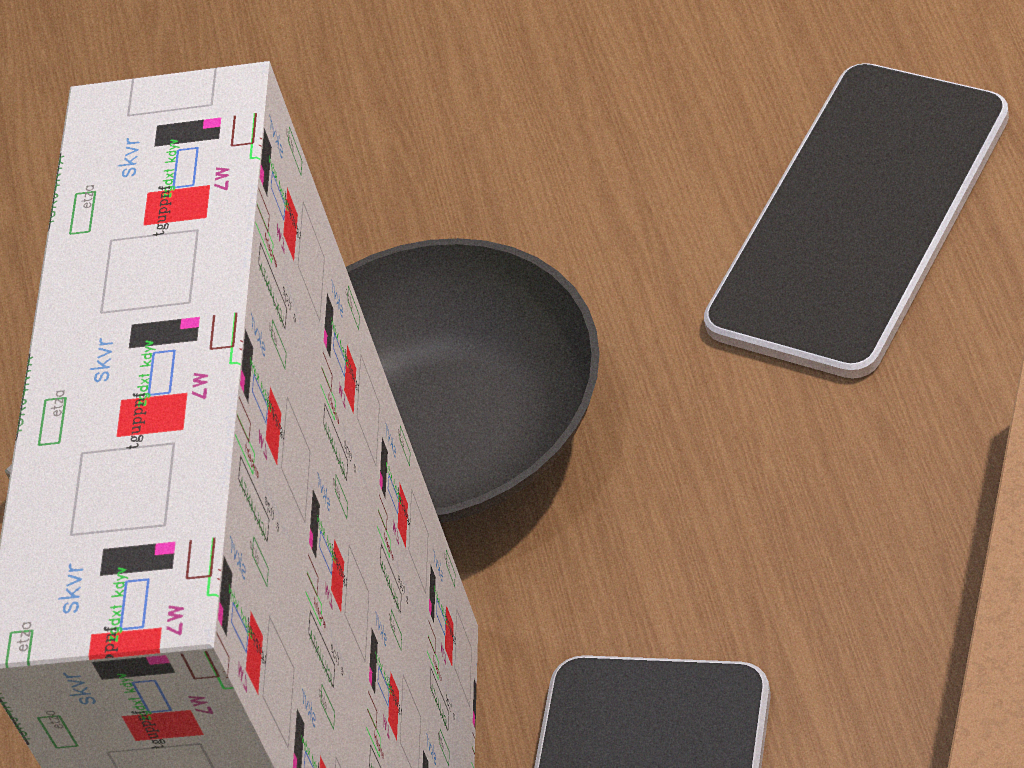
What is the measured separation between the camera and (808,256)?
1080 mm

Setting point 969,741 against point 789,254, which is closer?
point 969,741

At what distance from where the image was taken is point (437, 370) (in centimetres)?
108.6

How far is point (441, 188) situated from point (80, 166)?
38.5 cm

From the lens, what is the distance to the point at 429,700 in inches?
35.95

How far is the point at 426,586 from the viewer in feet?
3.045

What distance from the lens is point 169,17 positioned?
1245mm

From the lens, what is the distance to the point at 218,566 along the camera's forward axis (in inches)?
26.89

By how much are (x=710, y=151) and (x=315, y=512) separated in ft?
1.297

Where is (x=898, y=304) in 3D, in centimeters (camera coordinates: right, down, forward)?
(14.5, -3.0, 105.7)

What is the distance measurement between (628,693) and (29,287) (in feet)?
1.103

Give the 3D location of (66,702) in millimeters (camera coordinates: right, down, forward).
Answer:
(-109, 78, 689)

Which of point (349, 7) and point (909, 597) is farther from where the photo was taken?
point (349, 7)

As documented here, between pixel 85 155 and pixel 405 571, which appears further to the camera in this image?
pixel 405 571

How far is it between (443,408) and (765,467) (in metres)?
0.127

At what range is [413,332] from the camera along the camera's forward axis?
43.04 inches

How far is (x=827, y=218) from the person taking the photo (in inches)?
42.89
